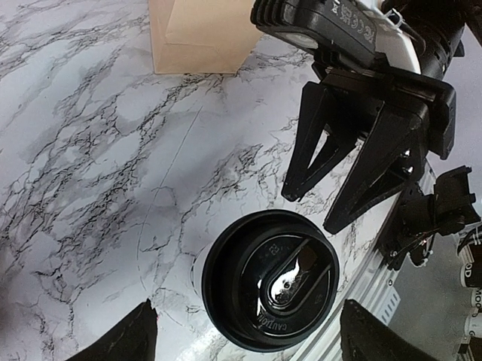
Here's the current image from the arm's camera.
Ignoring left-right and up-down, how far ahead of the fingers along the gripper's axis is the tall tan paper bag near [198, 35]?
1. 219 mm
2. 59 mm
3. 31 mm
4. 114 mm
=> 1
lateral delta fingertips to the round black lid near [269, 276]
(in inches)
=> 0.5 in to the right.
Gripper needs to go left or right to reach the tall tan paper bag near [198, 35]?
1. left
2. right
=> 1
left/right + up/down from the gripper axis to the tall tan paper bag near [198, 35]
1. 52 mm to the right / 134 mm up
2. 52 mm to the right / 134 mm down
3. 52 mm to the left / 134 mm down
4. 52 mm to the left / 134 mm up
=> 4
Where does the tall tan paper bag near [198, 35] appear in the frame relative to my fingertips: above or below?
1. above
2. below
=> 1
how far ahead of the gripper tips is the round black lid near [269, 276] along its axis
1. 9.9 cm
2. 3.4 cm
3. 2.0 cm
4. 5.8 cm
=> 2
